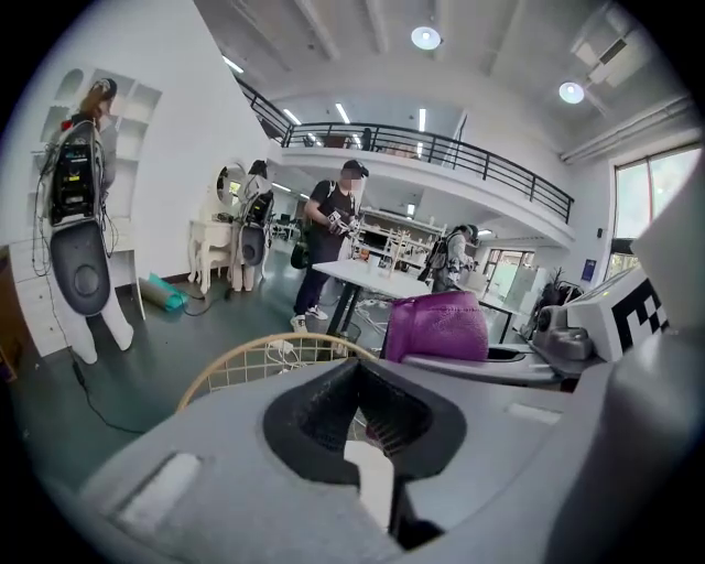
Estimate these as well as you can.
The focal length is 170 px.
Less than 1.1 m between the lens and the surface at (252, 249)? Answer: No
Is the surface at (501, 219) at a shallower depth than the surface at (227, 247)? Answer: No
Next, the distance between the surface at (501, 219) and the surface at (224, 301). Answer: Around 5.63 m
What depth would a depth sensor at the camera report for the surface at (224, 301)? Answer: Around 1.45 m
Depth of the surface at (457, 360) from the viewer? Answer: Around 0.11 m
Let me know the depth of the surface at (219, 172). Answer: Around 1.42 m
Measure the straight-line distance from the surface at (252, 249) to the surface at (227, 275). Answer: Around 0.64 m
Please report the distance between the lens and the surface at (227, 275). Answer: Around 1.82 m
